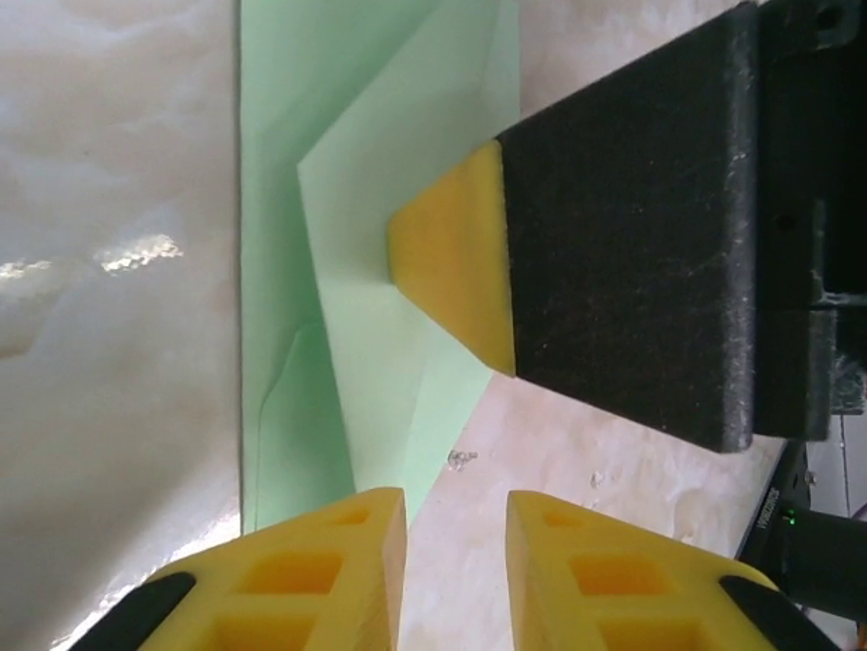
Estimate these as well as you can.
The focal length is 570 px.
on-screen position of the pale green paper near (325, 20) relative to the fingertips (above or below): Above.
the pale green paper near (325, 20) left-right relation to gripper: Left.
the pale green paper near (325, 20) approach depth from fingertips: 7.0 cm.
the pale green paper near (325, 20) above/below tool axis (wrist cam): Up 7.4 cm.
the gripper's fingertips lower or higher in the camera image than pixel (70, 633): Higher.
